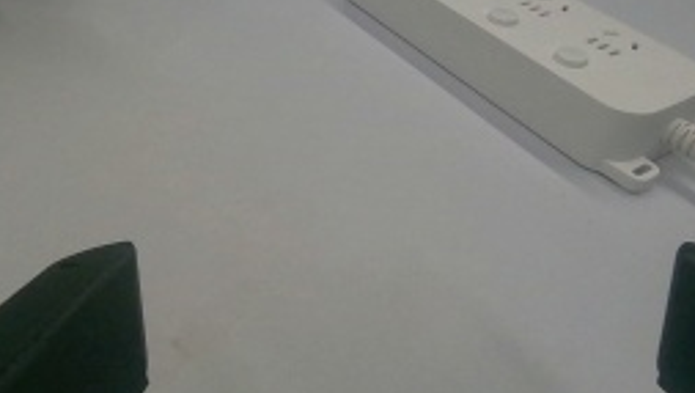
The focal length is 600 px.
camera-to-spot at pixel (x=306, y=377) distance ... 6.7 inches
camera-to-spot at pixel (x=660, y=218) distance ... 9.4 inches
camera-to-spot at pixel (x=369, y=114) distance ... 10.9 inches
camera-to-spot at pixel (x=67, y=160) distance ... 9.2 inches
